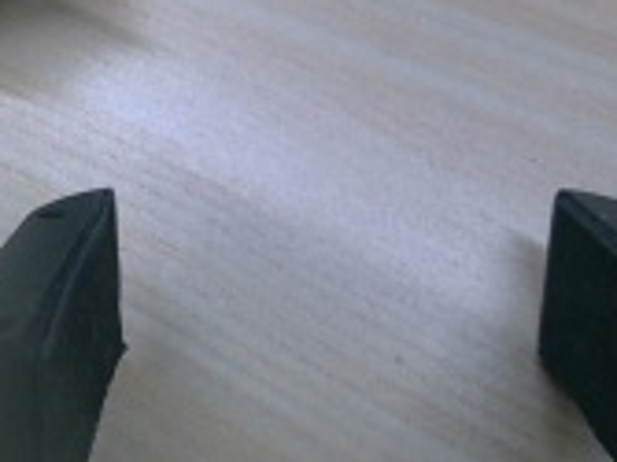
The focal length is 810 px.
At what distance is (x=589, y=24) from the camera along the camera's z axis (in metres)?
0.123

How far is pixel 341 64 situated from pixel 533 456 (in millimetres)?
62

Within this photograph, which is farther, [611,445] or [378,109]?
[378,109]

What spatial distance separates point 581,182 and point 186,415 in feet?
0.212

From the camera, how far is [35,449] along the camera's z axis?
6.7 cm

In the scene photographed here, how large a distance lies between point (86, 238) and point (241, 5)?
5.8 cm

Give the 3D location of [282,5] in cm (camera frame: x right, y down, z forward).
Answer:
(-0.4, -3.6, 12.6)

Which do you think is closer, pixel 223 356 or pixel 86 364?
pixel 86 364

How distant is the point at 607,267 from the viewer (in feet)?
0.264

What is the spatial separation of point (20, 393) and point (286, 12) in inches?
3.13

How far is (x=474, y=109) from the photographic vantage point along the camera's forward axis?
0.120 metres

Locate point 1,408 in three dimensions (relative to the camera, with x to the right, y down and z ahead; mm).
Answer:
(-25, 15, 66)

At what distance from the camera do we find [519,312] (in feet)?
0.369

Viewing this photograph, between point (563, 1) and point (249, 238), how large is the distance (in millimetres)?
60

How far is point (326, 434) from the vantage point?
0.358 feet

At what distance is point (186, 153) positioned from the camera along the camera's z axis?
0.394ft

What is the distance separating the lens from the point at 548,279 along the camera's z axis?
97mm

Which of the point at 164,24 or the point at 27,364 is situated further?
the point at 164,24

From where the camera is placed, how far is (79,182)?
12.0 centimetres

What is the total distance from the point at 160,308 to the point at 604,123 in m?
0.070

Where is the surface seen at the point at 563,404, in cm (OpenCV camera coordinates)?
(3.4, 2.3, 10.9)
